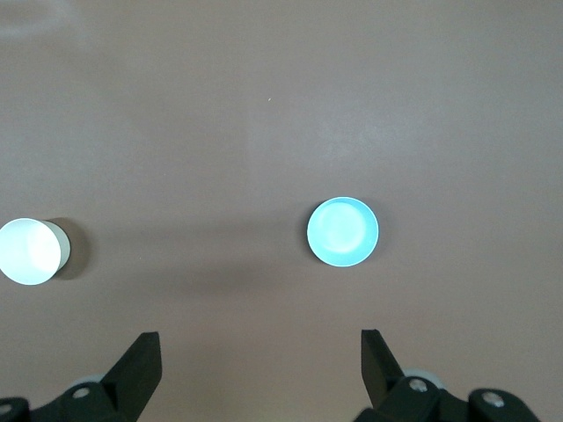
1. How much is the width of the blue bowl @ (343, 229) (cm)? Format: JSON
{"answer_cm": 12.1}
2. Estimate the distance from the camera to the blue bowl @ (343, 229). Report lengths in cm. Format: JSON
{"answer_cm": 61.1}
